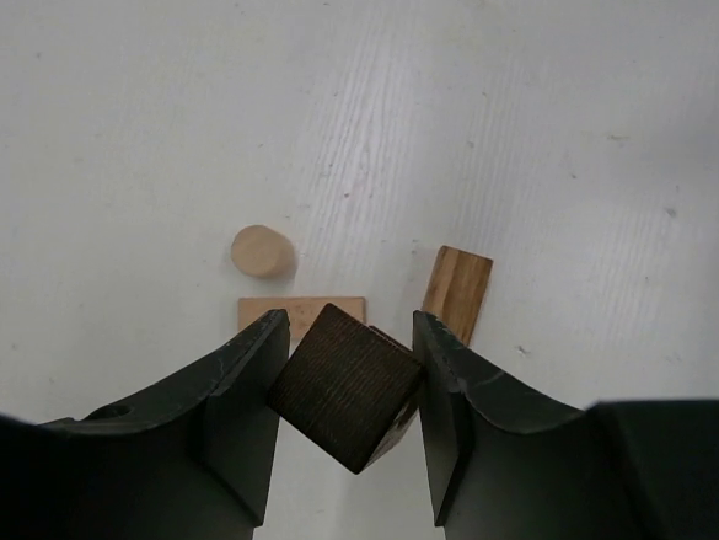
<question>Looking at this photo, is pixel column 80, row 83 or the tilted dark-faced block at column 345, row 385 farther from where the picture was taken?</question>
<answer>Pixel column 80, row 83 is farther.</answer>
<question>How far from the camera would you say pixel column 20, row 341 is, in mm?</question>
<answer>312 mm.</answer>
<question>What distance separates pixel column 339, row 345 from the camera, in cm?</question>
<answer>Somewhere near 11.9 cm.</answer>
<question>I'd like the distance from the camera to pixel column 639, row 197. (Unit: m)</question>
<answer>Approximately 0.280 m.</answer>
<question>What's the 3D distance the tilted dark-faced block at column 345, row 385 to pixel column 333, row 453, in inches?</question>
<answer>Around 0.6 in.</answer>
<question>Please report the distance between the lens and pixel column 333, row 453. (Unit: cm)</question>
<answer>11.1 cm, roughly.</answer>
